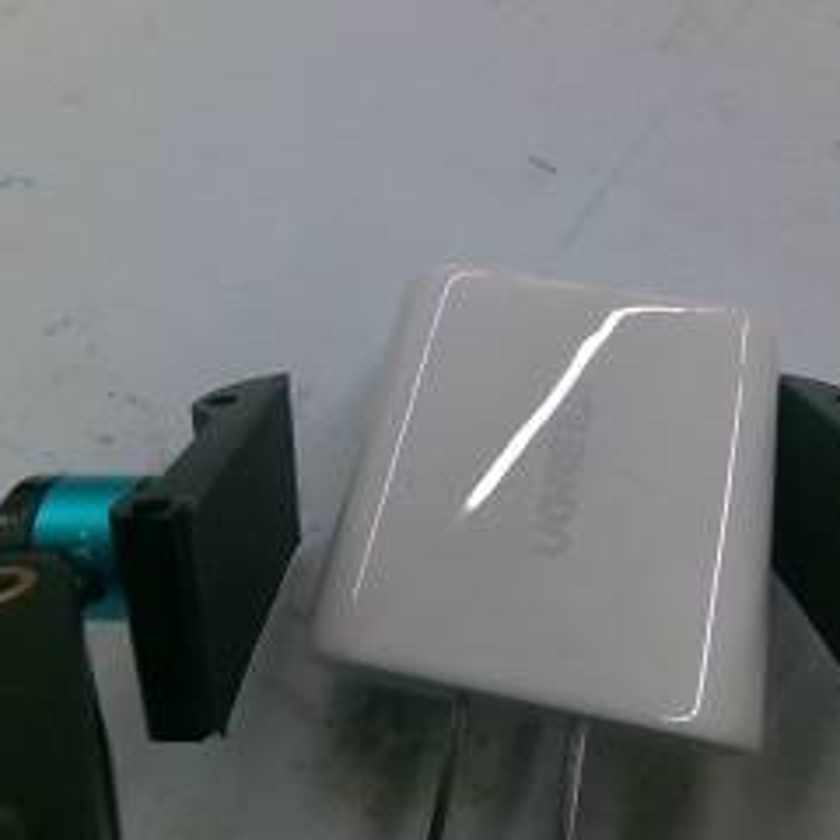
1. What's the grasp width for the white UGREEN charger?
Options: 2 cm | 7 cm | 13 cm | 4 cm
4 cm
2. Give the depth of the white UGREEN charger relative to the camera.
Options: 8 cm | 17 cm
8 cm
